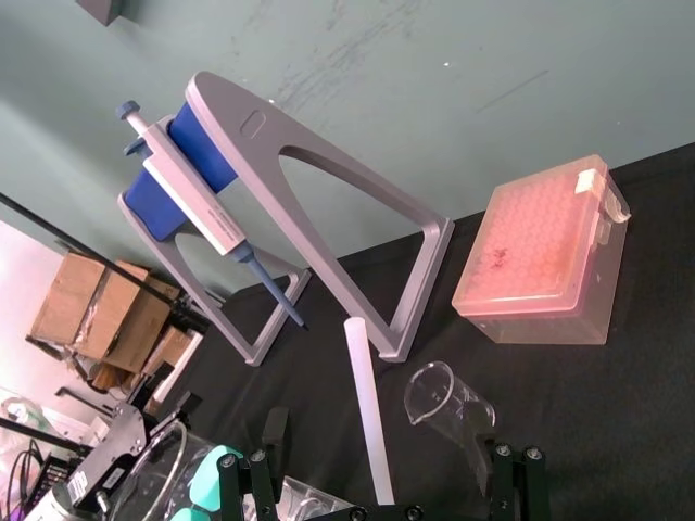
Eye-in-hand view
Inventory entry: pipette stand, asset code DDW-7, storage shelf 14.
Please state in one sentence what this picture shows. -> The picture shows a tilted view of a dark work surface holding a pipette on a stand, a pink-lidded tip box, a clear beaker and a white stick, with parts of a gripper at the lower edge.
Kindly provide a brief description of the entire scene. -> A pipette with a blue plunger rests on a grey and blue stand upon a black surface, beside a clear beaker, a white stick and a translucent box with a pink lid. A plain grey-green wall stands behind them, and cardboard boxes and assorted equipment are visible at the left. Black gripper parts appear along the bottom edge of the view.
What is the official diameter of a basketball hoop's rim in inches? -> 18 inches
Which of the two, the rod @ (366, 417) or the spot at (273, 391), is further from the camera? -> The spot at (273, 391)
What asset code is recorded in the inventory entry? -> DDW-7
